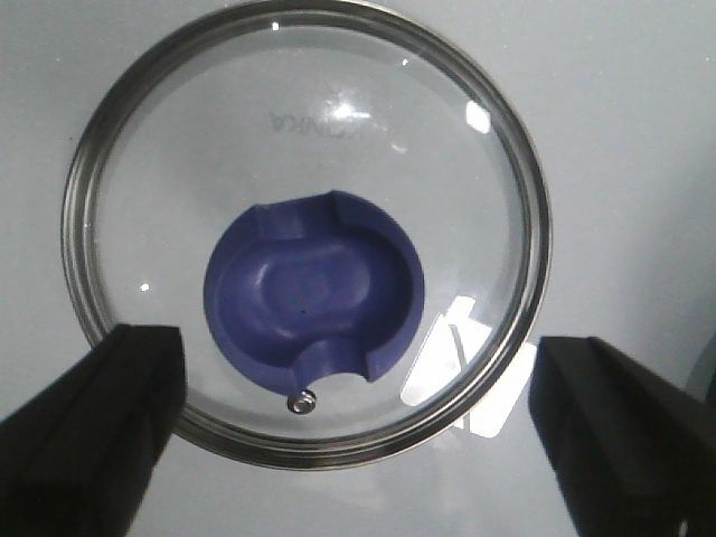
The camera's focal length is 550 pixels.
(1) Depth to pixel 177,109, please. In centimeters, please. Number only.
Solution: 19.1
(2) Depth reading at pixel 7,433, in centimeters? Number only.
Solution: 7.4
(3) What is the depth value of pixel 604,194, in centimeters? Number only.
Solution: 20.9
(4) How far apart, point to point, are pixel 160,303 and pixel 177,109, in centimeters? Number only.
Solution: 7.1
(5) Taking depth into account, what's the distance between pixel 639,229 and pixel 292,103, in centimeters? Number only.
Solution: 14.0
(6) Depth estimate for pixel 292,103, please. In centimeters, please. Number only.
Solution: 19.4
